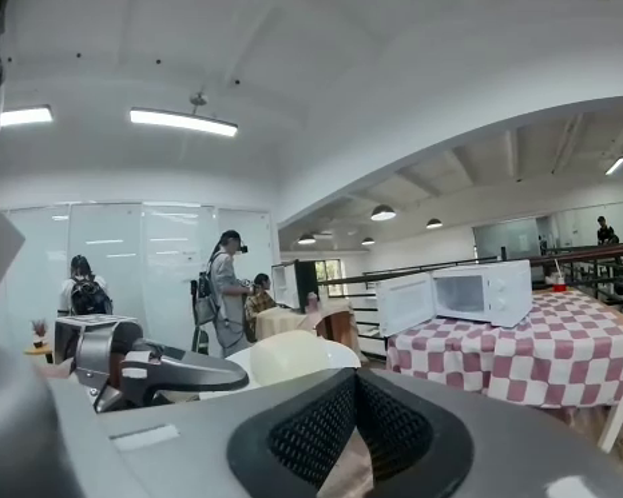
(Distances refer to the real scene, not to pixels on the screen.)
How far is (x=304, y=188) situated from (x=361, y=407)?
334.5 centimetres

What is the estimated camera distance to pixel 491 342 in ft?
1.551

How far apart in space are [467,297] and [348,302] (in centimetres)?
121.6

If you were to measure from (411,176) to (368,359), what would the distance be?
446.6cm

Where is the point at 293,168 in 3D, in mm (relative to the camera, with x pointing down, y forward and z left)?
(-1402, 3515, 345)

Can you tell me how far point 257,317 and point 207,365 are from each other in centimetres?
192.8

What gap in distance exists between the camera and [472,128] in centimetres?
130.8

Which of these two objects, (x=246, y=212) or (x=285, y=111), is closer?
(x=285, y=111)

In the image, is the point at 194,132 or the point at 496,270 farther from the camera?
the point at 194,132

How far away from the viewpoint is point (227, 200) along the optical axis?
3.338m

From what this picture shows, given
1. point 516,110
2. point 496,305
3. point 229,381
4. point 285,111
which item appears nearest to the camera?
point 229,381

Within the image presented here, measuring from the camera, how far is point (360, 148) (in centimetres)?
233.8

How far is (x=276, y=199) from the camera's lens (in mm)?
3815

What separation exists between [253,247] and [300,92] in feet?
8.371

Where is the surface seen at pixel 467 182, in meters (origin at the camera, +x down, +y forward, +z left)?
(-1.841, 4.137, -3.912)

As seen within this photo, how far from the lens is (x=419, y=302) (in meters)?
0.892

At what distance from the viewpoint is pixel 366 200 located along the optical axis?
5.500 m

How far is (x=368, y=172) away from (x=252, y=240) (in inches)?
87.97

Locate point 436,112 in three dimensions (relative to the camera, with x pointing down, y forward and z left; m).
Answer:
(-1.404, 1.568, -1.161)

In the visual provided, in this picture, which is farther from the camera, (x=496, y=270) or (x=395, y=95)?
(x=395, y=95)

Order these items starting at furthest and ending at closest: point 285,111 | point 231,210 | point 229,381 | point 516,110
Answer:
point 231,210, point 285,111, point 516,110, point 229,381

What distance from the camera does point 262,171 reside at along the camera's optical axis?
3740 mm

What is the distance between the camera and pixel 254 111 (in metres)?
2.706
